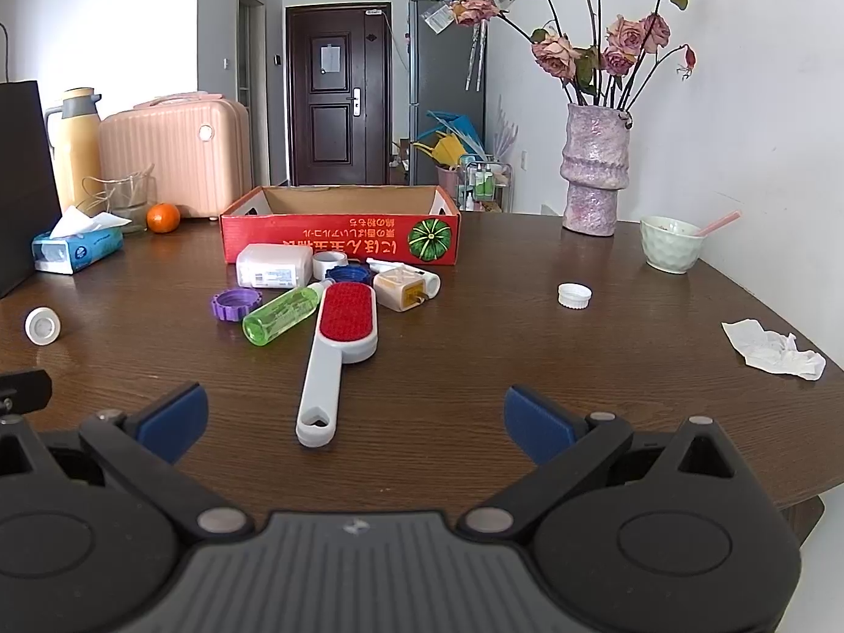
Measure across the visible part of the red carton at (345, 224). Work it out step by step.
Real size ≈ 32.2 cm
Edges: (221, 223), (459, 225)
Size in pixels = sqrt((459 - 221)^2 + (225 - 223)^2) = 238 px
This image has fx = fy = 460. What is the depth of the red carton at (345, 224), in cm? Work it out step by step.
Depth = focal length * real size / size in pixels = 460 * 32.2 / 238 = 62.2 cm
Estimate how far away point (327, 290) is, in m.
0.470
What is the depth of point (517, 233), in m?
0.765
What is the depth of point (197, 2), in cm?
255.9
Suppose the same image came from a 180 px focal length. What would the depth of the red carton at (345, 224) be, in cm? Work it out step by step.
Depth = focal length * real size / size in pixels = 180 * 32.2 / 238 = 24.4 cm
